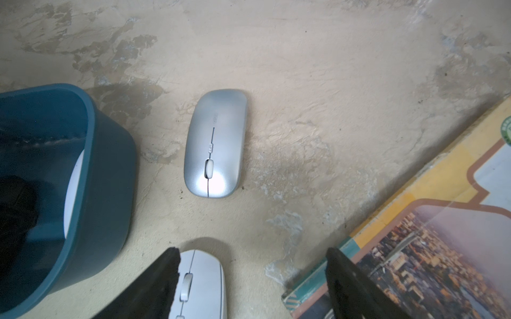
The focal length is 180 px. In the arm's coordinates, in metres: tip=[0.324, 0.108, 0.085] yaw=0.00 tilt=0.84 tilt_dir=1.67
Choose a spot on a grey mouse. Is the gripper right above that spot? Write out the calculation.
Grey mouse: at (213, 153)
Spot straight below the gripper: (262, 249)
Error right in the image ≈ -0.043 m
Error up in the image ≈ 0.077 m
Image right, in the arm's axes = (cos(yaw), sin(yaw)) = (cos(0.00), sin(0.00)) = (1.000, 0.000)
Image up, in the arm's axes = (-sin(yaw), cos(yaw)) = (0.000, 1.000)
Move = error right × image right + error up × image up = -0.043 × (1.000, 0.000) + 0.077 × (0.000, 1.000) = (-0.043, 0.077) m
New position = tip + move = (0.324, 0.108) + (-0.043, 0.077) = (0.281, 0.185) m
Distance to move = √((-0.043)² + 0.077²) = 0.088 m
Lined up (within 0.02 m)? 0.088 ≥ 0.02, so no
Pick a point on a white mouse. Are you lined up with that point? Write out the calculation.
White mouse: at (199, 297)
Spot straight below the gripper: (262, 249)
Error right in the image ≈ -0.047 m
Error up in the image ≈ -0.030 m
Image right, in the arm's axes = (cos(yaw), sin(yaw)) = (cos(0.00), sin(0.00)) = (1.000, 0.000)
Image up, in the arm's axes = (-sin(yaw), cos(yaw)) = (0.000, 1.000)
Move = error right × image right + error up × image up = -0.047 × (1.000, 0.000) + (-0.030) × (0.000, 1.000) = (-0.047, -0.030) m
New position = tip + move = (0.324, 0.108) + (-0.047, -0.030) = (0.277, 0.078) m
Distance to move = √((-0.047)² + (-0.030)²) = 0.056 m
Lined up (within 0.02 m)? 0.056 ≥ 0.02, so no
